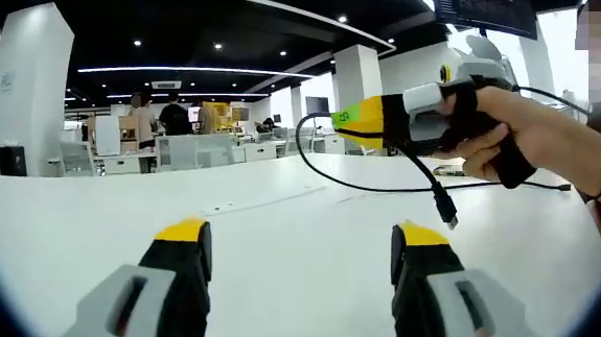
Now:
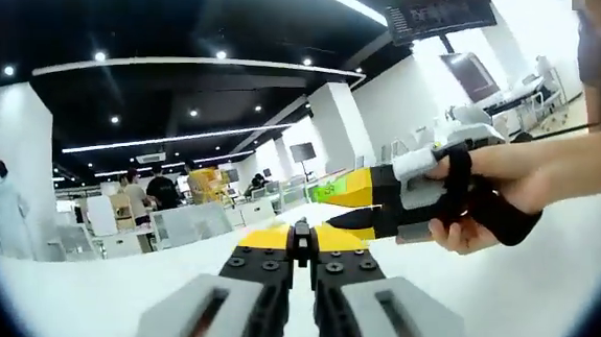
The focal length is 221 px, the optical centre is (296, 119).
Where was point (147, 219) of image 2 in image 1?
[152, 143]
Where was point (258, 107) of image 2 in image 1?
[283, 53]
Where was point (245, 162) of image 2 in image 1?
[258, 103]
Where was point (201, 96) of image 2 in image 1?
[228, 31]
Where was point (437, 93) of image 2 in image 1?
hidden
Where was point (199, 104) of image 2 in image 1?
[225, 39]
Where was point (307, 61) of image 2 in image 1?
[342, 18]
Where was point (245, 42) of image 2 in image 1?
out of view
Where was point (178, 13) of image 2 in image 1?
out of view
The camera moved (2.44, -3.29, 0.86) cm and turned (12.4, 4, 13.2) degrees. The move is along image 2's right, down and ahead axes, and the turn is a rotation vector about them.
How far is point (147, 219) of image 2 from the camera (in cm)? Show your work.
Same point in image 1: (152, 143)
Lens distortion: too large to triangulate
Estimated depth ~ 251.6 cm
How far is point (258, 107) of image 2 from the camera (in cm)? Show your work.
Same point in image 1: (283, 53)
Lens distortion: small
With the camera's turn undone = (283, 53) rotated by (-12.4, -4, -13.2) degrees = (259, 108)
Disparity in x = 259 - 258 = 1 px, too small to triangulate
Estimated depth ~ 539.6 cm
